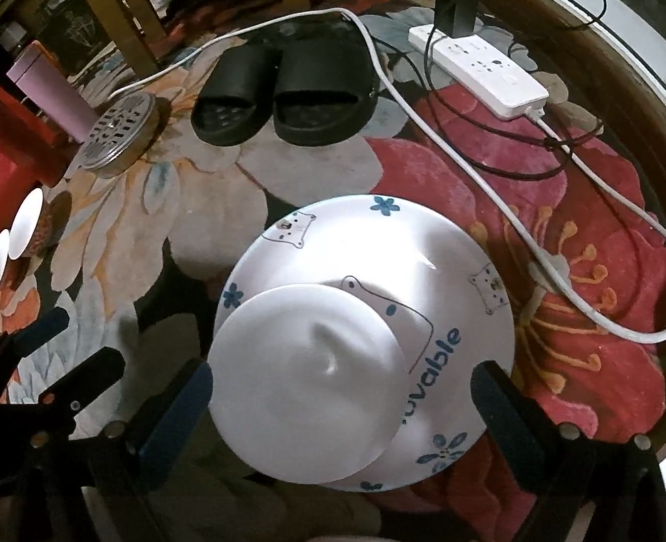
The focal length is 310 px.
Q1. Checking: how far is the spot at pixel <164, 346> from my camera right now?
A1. 10 inches

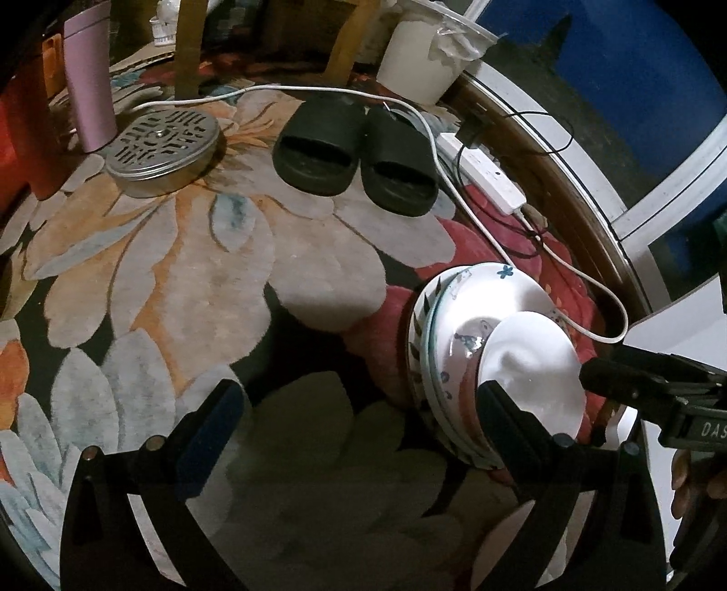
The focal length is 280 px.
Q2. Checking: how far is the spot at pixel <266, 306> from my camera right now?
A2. 9 inches

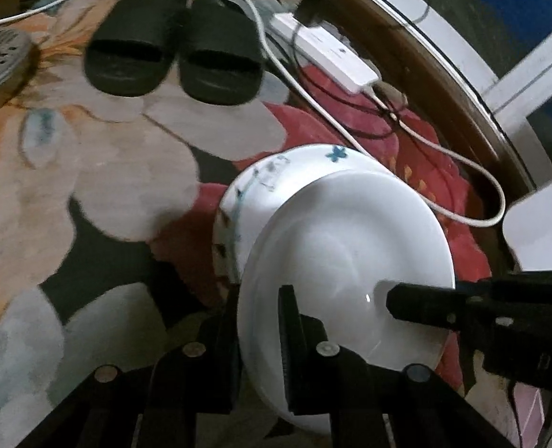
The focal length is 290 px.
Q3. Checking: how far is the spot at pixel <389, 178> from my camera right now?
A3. 5 inches

